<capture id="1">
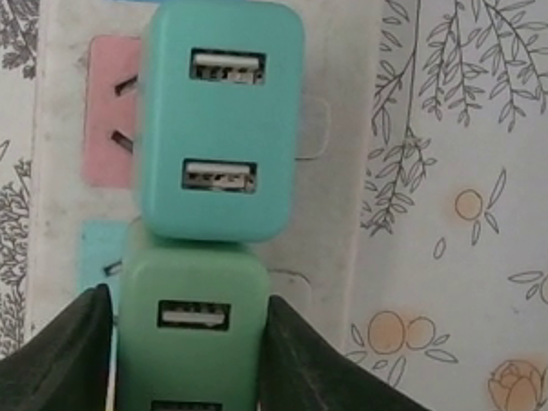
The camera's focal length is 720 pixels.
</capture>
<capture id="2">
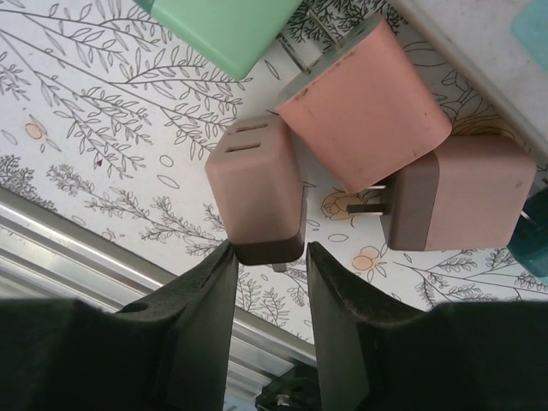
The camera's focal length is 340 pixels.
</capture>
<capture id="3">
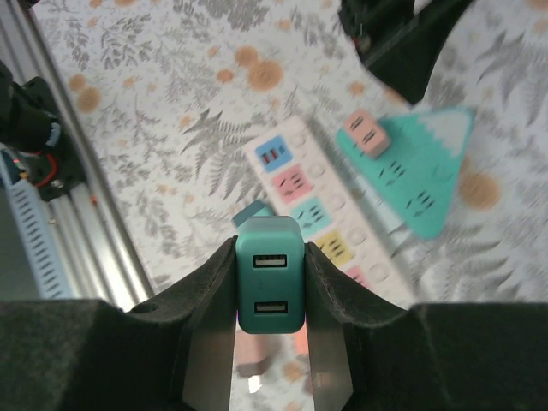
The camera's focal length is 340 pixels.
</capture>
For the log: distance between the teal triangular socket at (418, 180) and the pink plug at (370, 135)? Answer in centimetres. It comes to 7.3 centimetres.
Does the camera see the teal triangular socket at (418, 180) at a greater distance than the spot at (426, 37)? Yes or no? Yes
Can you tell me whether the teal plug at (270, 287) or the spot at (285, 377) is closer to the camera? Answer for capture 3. The teal plug at (270, 287).
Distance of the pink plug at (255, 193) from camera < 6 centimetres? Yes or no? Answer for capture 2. No
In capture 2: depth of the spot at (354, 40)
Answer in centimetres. 9.8 centimetres, roughly.
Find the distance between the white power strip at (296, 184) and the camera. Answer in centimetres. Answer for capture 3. I'd say 37.0 centimetres.
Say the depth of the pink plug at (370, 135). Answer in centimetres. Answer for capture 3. The camera is 31.5 centimetres from the pink plug at (370, 135).
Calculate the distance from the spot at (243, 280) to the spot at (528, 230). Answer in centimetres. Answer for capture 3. Around 34.8 centimetres, point to point.
